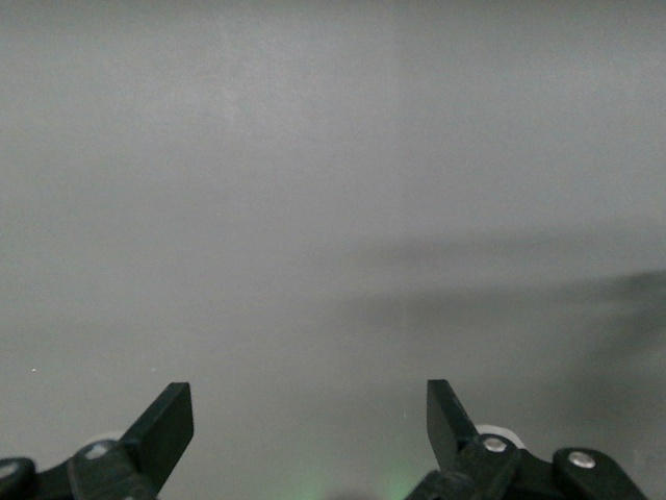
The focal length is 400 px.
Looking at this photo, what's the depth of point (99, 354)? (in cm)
60.4 cm.
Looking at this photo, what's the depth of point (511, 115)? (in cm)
50.5 cm.
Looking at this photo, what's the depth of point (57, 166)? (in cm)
53.7 cm.
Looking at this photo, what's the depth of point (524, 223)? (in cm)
53.8 cm.
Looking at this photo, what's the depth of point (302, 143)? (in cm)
52.2 cm.
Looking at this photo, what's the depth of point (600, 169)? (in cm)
51.7 cm.
